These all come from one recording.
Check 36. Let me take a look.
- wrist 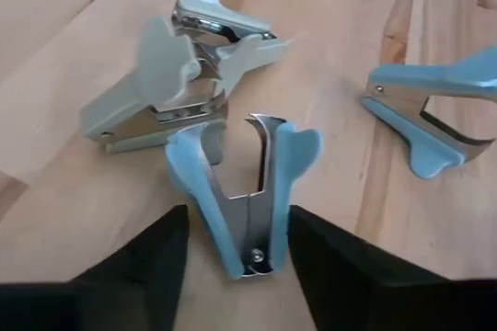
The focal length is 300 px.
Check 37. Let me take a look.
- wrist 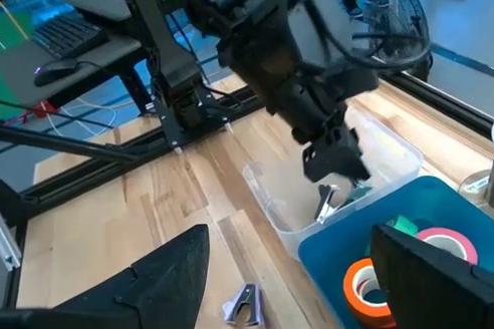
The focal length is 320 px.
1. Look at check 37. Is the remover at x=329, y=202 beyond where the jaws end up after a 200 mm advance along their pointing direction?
yes
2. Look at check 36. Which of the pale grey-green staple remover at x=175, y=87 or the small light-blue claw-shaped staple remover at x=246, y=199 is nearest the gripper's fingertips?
the small light-blue claw-shaped staple remover
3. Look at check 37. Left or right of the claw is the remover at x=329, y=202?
right
